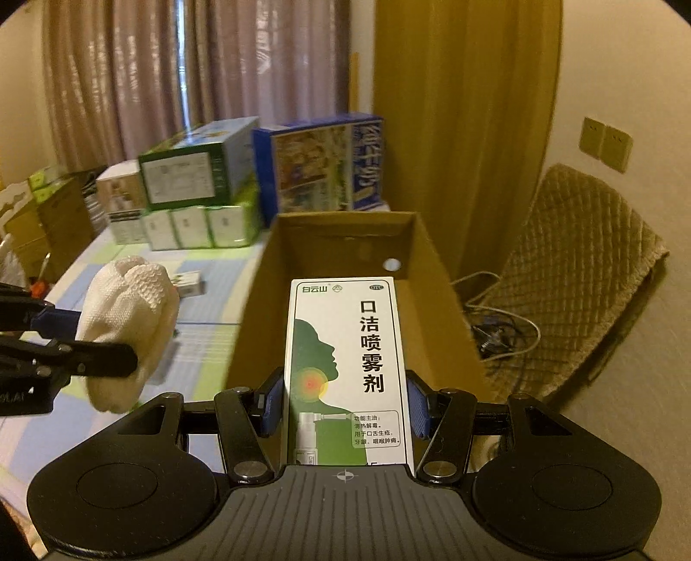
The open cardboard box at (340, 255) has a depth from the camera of 51.1 centimeters.
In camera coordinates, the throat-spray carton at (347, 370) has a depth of 13.1 centimeters.
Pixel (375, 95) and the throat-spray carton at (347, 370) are 71.8 centimeters apart.
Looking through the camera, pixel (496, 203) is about 83.5 centimeters away.
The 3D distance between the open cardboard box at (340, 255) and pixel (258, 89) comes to 122.7 centimeters.
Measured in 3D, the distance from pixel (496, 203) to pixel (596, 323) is 47.0 centimeters.
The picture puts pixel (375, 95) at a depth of 64.2 centimeters.
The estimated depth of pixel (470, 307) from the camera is 93.7 centimeters.
